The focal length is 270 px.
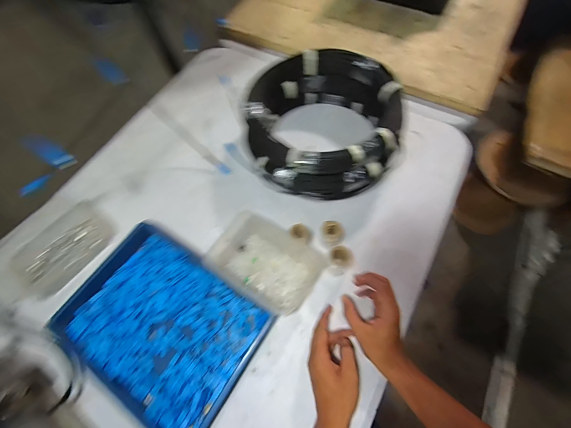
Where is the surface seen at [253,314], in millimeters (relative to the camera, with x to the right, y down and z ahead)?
(-54, 173, 461)

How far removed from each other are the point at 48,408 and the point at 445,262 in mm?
1305

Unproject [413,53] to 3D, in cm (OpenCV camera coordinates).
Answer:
(33.3, -41.9, 69.7)

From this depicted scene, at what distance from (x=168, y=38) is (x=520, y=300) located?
5.130 feet

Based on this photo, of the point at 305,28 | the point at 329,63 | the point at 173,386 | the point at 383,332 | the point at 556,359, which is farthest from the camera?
the point at 556,359

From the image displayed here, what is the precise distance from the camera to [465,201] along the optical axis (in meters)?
1.36

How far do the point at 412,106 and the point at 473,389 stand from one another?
1.09 m

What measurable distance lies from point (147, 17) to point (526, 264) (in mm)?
1587

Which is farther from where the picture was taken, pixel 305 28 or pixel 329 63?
pixel 305 28

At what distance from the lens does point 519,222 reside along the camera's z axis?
119.4cm

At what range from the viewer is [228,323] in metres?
0.46

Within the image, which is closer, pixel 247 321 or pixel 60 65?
pixel 247 321

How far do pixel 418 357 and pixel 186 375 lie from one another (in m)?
1.00

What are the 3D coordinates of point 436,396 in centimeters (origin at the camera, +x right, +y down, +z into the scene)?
(19.7, 23.7, 34.8)

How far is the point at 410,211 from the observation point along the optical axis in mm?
531

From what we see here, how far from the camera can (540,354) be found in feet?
3.42

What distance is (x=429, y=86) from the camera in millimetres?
652

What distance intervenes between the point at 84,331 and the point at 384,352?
47.7 centimetres

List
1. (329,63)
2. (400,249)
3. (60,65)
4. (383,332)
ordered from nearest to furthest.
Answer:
(383,332) < (400,249) < (329,63) < (60,65)

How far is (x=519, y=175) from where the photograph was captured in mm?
1053

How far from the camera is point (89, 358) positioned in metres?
0.43

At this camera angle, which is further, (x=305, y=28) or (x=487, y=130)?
(x=487, y=130)

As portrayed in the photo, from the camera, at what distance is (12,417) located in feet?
1.22
